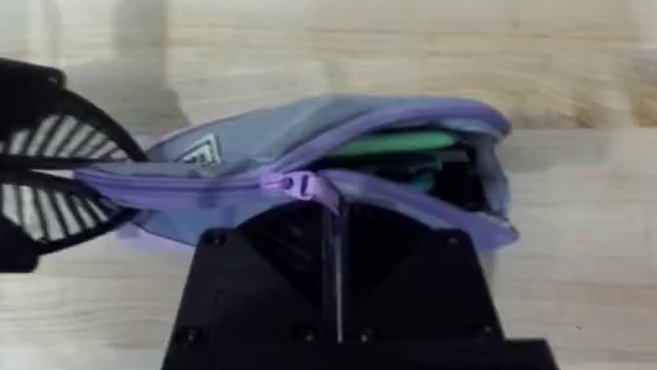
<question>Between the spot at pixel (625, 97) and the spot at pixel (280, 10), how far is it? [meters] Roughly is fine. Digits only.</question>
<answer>0.22</answer>
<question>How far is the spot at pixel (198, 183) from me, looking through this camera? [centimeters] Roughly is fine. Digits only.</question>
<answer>21</answer>
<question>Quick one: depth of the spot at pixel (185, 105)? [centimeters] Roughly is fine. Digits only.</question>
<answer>30</answer>
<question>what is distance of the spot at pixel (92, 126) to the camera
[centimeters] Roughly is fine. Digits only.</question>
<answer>21</answer>
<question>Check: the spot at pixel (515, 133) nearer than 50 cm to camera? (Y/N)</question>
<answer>Y.</answer>
